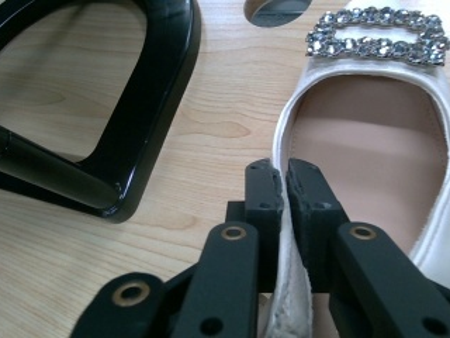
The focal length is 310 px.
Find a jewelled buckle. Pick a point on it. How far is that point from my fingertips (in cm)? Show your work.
Where the fingertips would meet: at (279, 186), depth ≈ 11.2 cm
Jewelled buckle: at (423, 52), depth ≈ 10.1 cm
Forward = object depth − fingertip depth = 10.1 − 11.2 = -1.1 cm
Right of the fingertips ≈ 4.7 cm
Down from the fingertips ≈ -4.5 cm
Distance = √(forward² + right² + down²) = √((-1.1)² + 4.7² + (-4.5)²) = 6.6 cm
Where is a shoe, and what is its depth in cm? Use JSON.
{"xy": [369, 124], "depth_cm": 14.6}
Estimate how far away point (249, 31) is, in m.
0.212
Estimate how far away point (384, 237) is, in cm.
7.0
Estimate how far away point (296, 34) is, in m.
0.198
